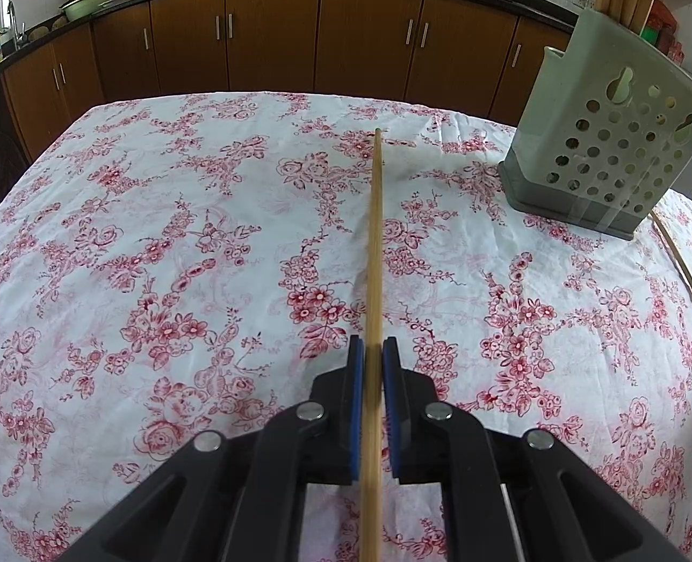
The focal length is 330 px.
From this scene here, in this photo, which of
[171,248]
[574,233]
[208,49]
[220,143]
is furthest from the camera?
[208,49]

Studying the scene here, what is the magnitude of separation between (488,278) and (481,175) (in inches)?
3.66

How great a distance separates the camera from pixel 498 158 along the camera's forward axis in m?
0.228

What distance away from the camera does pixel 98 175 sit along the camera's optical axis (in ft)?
0.612

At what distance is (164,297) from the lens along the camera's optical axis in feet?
0.441

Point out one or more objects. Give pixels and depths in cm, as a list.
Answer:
- perforated green utensil holder [610,154]: 14.2 cm
- flowered table [158,251]: 14.9 cm

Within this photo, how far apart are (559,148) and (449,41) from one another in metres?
1.152

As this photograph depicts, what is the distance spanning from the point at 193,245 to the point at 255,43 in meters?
1.261

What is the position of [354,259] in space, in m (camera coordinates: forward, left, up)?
(0.156, -0.004, 0.010)

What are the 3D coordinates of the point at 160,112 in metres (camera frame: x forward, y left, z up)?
(0.245, 0.177, 0.154)

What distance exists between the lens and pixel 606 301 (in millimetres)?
150

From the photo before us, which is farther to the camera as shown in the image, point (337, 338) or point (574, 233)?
point (574, 233)

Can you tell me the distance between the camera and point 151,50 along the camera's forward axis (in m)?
0.975

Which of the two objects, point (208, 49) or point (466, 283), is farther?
point (208, 49)

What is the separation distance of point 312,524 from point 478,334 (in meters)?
0.102

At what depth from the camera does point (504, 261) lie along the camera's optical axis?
163 mm

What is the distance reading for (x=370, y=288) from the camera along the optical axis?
0.468ft

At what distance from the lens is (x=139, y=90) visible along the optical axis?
1.132 meters
